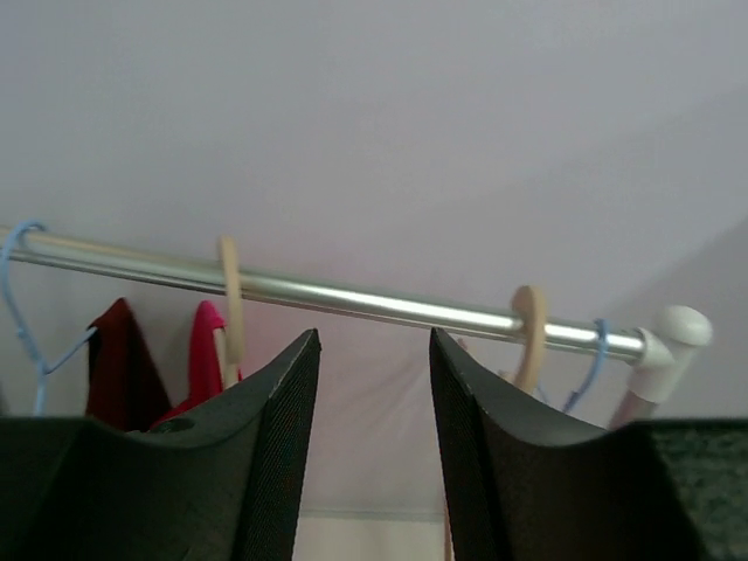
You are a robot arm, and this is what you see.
Question: Would the hand remain short of the clothes rail following a 3 inches forward move along its axis?
a: No b: Yes
Answer: b

Question: Align with the clothes rail: left or right?
a: left b: right
Answer: a

